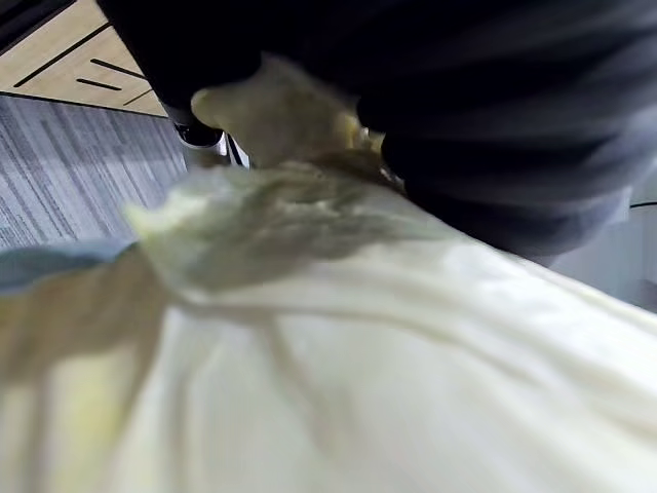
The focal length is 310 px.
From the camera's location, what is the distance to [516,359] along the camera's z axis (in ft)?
0.186

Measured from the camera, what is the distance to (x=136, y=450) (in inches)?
3.94

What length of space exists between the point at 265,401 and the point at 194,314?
0.032 metres

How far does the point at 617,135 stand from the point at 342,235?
0.063 meters

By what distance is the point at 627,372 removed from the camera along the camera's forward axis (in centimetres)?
6.7

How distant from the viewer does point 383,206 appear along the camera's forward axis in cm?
8.6

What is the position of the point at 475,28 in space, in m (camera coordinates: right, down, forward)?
(0.027, -0.044, 0.060)

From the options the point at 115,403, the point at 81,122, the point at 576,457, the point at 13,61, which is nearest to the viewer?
the point at 576,457

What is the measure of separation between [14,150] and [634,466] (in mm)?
1170

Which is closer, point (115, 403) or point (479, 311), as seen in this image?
point (479, 311)

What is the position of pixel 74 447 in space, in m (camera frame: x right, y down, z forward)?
(-0.088, 0.064, 0.104)

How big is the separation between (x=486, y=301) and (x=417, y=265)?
0.62 inches

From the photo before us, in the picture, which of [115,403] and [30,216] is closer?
[115,403]

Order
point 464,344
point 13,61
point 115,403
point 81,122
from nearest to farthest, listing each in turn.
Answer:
1. point 464,344
2. point 115,403
3. point 13,61
4. point 81,122

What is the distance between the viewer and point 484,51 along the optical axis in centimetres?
6.2

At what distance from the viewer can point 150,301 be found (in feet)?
0.230

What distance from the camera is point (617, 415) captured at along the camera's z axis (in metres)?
0.063

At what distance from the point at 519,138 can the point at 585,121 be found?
1.2 cm

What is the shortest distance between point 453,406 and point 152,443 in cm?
10.1

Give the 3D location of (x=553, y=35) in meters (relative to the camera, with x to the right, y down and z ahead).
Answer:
(0.038, -0.039, 0.054)

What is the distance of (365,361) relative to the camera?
2.34 inches

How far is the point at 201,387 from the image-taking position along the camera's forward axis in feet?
0.224

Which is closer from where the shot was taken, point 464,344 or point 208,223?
point 464,344
